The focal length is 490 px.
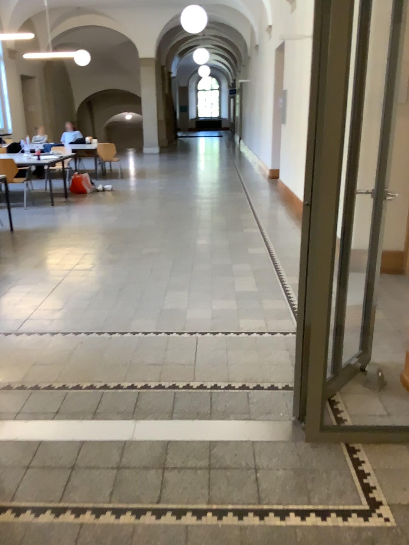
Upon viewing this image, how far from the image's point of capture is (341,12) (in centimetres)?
189

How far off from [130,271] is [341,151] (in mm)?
3083

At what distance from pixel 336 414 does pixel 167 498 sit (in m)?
0.96

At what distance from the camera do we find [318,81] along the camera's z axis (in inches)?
76.3

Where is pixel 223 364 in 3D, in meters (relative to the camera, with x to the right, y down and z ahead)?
(0.12, 0.57, 3.04)

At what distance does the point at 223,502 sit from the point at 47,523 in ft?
2.23

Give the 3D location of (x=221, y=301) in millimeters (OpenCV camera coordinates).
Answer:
(133, 237, 4010)

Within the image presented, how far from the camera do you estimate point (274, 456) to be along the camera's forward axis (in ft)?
7.29

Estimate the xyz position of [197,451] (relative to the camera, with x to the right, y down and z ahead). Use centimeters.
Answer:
(-3, 82, 225)

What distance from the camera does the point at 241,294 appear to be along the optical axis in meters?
4.14

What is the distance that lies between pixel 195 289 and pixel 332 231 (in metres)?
2.29

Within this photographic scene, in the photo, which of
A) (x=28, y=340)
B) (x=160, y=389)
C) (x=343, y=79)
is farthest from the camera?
(x=28, y=340)

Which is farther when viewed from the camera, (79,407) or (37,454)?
(79,407)

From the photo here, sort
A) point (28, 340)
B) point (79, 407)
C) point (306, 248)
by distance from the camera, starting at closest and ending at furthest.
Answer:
1. point (306, 248)
2. point (79, 407)
3. point (28, 340)

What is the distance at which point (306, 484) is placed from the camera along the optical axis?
6.75 ft

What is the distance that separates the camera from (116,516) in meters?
1.90

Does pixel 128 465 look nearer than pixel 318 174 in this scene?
No

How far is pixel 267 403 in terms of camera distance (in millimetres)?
2613

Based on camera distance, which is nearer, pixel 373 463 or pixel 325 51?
pixel 325 51

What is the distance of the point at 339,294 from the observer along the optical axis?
7.33 feet

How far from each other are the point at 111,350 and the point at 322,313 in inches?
61.1

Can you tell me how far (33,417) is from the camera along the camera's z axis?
2.51 metres

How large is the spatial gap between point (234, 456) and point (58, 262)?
3323 millimetres
